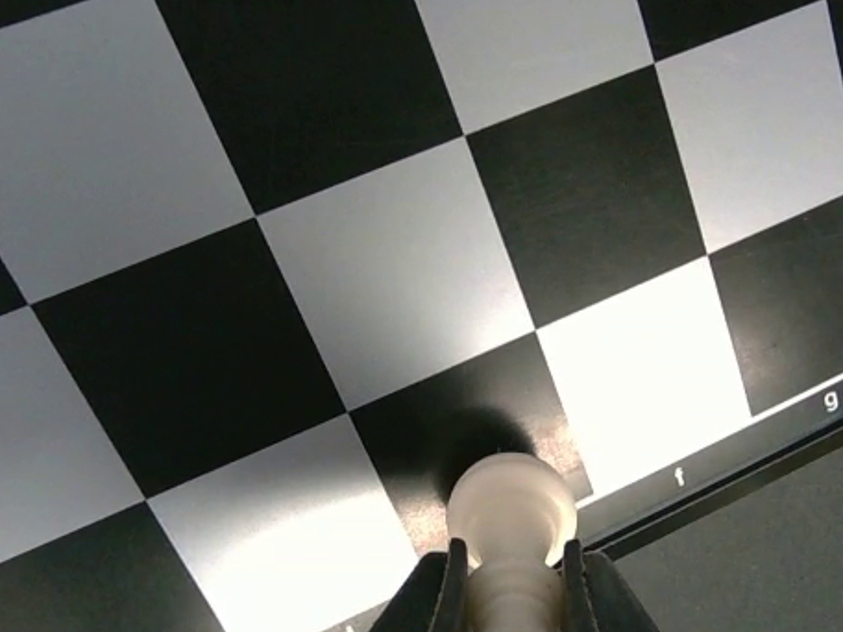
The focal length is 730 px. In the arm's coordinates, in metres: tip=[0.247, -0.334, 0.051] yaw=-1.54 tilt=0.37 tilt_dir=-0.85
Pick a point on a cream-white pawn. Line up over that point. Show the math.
Cream-white pawn: pixel (513, 509)
Where the gripper would land: (517, 589)
Gap right in the image ≈ 0.002 m
Gap up in the image ≈ 0.006 m
Image right, in the arm's axes = (cos(yaw), sin(yaw)) = (cos(-1.54), sin(-1.54)) = (0.031, -1.000)
Image up, in the arm's axes = (-sin(yaw), cos(yaw)) = (1.000, 0.031)
Move = gap right · image right + gap up · image up = 0.002 · (0.031, -1.000) + 0.006 · (1.000, 0.031) = (0.006, -0.002) m
Target = tip + move = (0.247, -0.334) + (0.006, -0.002) = (0.253, -0.336) m
Distance to move = √(0.006² + (-0.002)²) = 0.006 m
Already lined up (within 0.02 m)? 0.006 < 0.02, so yes
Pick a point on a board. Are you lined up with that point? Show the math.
Board: pixel (335, 196)
Where the gripper would land: (517, 589)
Gap right in the image ≈ -0.019 m
Gap up in the image ≈ 0.051 m
Image right, in the arm's axes = (cos(yaw), sin(yaw)) = (cos(-1.54), sin(-1.54)) = (0.031, -1.000)
Image up, in the arm's axes = (-sin(yaw), cos(yaw)) = (1.000, 0.031)
Move = gap right · image right + gap up · image up = -0.019 · (0.031, -1.000) + 0.051 · (1.000, 0.031) = (0.050, 0.021) m
Target = tip + move = (0.247, -0.334) + (0.050, 0.021) = (0.297, -0.313) m
Distance to move = √(0.050² + 0.021²) = 0.054 m
Lined up (within 0.02 m)? 0.054 ≥ 0.02, so no
